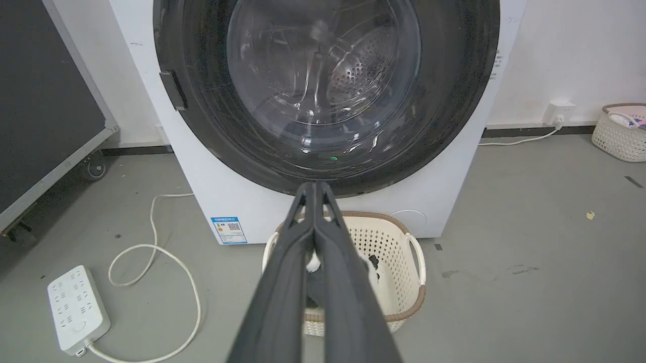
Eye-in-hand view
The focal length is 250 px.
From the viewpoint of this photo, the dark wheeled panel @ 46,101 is 76.5 cm away.
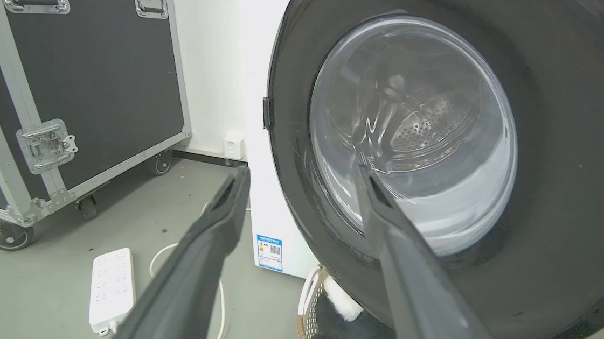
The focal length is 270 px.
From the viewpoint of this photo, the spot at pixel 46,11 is 63.6 cm away.
